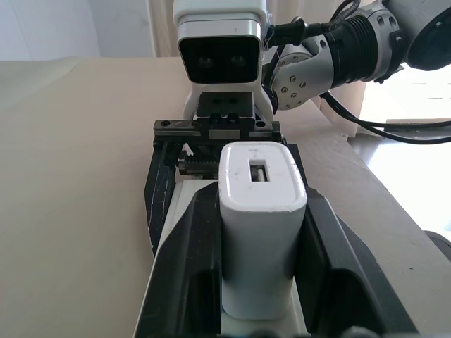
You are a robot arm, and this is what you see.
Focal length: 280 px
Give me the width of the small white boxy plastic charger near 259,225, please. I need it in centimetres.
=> ~1.9 cm.
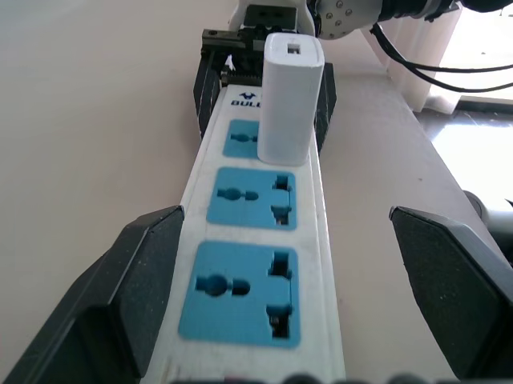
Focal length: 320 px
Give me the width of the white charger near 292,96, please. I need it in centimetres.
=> ~2.3 cm.
